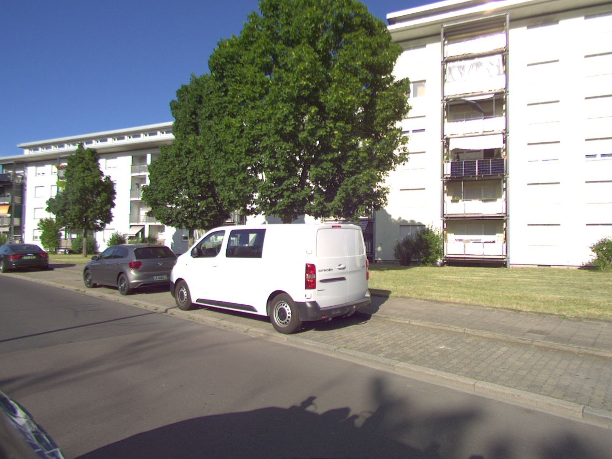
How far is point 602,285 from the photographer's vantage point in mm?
11885

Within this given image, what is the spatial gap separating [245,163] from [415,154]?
63.2 ft

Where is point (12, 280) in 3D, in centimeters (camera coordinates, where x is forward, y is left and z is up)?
(1611, 1189, -200)

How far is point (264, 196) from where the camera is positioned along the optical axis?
47.4 feet

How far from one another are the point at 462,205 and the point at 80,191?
2746 centimetres

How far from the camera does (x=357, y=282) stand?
22.6 ft

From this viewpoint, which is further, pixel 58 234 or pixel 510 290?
pixel 58 234

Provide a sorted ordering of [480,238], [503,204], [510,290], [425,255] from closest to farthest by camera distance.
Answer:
[510,290]
[425,255]
[503,204]
[480,238]

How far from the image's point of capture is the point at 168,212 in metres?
23.1

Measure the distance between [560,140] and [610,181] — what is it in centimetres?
400

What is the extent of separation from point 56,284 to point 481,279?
1553 centimetres

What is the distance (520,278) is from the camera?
46.8 ft

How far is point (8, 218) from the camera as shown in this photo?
5142 cm

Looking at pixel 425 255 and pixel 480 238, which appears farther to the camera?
pixel 480 238

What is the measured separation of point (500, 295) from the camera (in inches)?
365

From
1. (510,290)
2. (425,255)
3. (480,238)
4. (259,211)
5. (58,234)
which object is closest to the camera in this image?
(510,290)

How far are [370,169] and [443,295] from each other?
19.1ft

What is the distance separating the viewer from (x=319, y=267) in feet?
20.5

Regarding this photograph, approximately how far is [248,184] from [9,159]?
174ft

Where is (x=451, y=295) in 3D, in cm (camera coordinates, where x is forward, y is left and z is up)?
(911, -355, -155)

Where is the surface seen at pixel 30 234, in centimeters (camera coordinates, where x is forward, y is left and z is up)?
(5188, 3600, -65)

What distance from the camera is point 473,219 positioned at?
2583 cm

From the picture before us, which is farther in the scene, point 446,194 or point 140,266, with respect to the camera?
point 446,194
